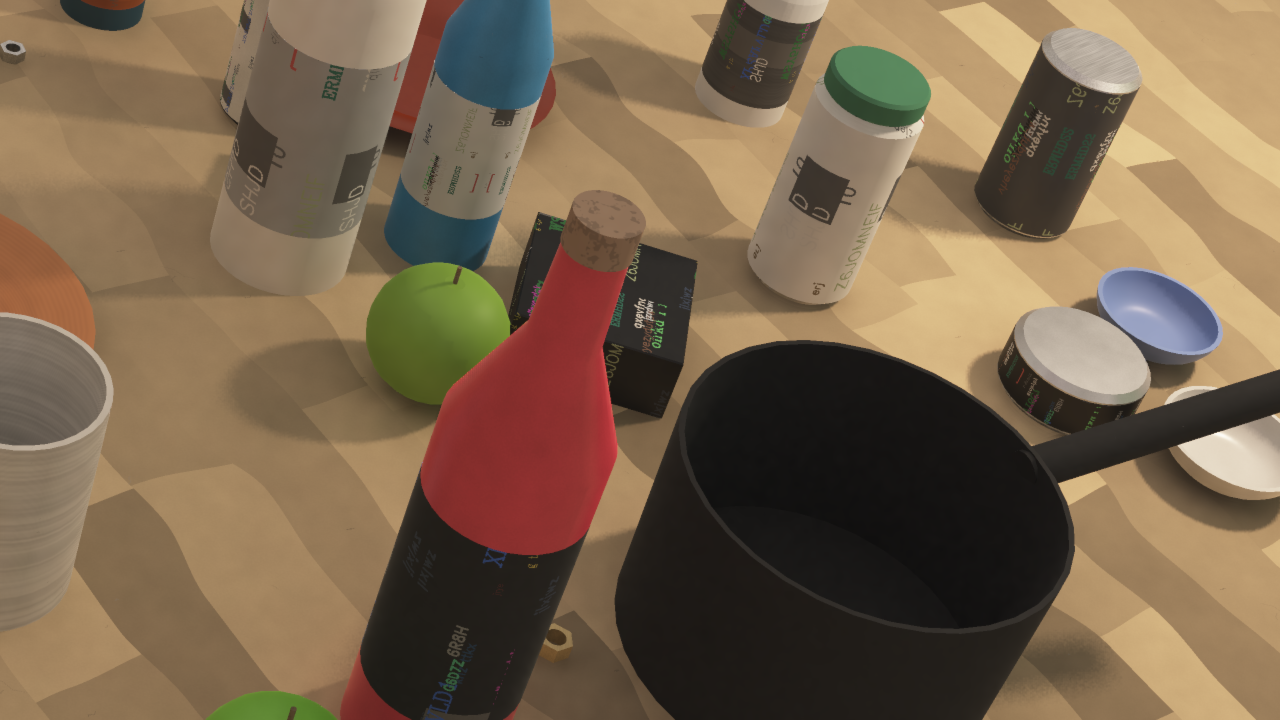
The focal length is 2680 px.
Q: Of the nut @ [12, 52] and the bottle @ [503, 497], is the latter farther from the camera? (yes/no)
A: No
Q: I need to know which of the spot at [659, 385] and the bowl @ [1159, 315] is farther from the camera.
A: The bowl @ [1159, 315]
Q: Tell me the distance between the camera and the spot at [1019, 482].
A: 4.4 feet
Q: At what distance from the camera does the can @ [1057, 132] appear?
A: 5.4 feet
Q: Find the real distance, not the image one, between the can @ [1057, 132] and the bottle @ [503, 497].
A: 2.2 feet
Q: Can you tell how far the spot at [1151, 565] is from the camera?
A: 4.9 feet
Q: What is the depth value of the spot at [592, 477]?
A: 3.6 feet
